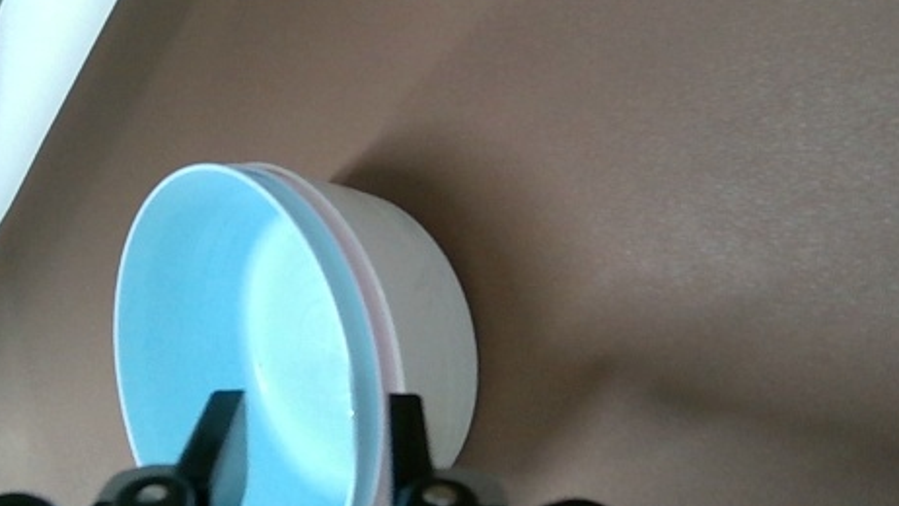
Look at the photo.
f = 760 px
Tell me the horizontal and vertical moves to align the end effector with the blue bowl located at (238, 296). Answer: That's 3.3 cm left and 0.3 cm up.
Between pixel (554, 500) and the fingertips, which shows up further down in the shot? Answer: In the shot, pixel (554, 500) appears further down.
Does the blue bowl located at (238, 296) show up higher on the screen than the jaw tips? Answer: Yes.
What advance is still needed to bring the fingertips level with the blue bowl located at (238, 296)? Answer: 9.9 cm ahead.
